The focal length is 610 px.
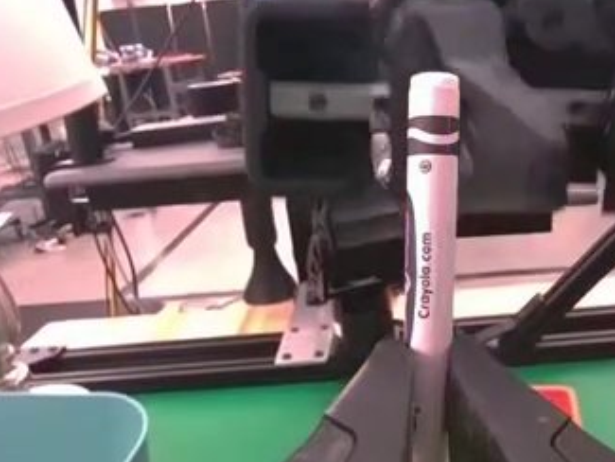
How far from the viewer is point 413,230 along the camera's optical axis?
0.100 m

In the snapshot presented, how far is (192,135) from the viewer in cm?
109.0

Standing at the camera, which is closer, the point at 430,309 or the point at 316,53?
the point at 430,309

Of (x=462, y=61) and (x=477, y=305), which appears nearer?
(x=462, y=61)

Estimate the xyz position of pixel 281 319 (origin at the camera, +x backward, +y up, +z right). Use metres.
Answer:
(-0.685, -0.098, -0.027)

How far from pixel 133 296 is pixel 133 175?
294mm

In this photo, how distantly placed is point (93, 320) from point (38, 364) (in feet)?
0.339

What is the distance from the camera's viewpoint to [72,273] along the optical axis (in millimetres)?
3426

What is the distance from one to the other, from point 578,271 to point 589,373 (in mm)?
89

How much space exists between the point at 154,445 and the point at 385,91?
1.351 ft

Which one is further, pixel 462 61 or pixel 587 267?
pixel 587 267

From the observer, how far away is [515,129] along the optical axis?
126 mm

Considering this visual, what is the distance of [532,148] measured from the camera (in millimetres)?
120

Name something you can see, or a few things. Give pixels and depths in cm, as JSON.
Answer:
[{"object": "white crayon", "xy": [428, 258], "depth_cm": 9.9}]

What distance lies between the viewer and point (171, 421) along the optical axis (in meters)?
0.539

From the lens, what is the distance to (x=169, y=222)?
12.637ft

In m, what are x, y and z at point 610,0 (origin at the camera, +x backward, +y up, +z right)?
(-0.184, 0.072, 0.094)

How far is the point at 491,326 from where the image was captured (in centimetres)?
58.1
